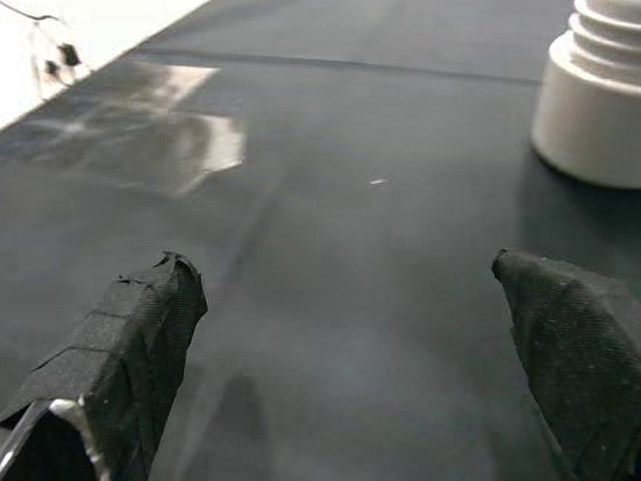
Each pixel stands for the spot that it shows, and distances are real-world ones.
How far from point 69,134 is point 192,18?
0.164m

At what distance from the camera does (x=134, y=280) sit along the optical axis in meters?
0.083

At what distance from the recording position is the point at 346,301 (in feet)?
0.477

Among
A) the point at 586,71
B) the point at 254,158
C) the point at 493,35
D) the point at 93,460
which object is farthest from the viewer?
the point at 493,35

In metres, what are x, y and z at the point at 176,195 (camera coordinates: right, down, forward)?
(-0.059, -0.018, 0.192)

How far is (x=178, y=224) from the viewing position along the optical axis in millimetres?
178

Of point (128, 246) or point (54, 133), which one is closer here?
point (128, 246)

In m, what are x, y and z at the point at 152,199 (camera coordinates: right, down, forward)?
(-0.068, -0.016, 0.191)

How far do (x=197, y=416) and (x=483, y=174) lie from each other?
139 mm

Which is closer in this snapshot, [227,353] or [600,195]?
[227,353]

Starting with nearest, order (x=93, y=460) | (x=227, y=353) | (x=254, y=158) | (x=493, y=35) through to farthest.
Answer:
(x=93, y=460), (x=227, y=353), (x=254, y=158), (x=493, y=35)

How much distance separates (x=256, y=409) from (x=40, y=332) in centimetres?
7.3

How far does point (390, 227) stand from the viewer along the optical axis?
0.558 ft

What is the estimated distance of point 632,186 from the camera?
0.563 ft

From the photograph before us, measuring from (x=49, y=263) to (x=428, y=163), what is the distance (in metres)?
0.150

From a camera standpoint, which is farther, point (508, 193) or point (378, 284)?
point (508, 193)

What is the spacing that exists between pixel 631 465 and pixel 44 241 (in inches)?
7.22

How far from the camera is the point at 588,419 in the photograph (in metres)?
0.075

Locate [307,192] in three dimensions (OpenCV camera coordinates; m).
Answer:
(-0.005, -0.019, 0.189)

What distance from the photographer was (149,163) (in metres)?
0.212

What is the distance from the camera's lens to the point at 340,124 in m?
0.228

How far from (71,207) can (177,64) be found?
0.463 feet

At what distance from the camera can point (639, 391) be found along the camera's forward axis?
6.4 centimetres
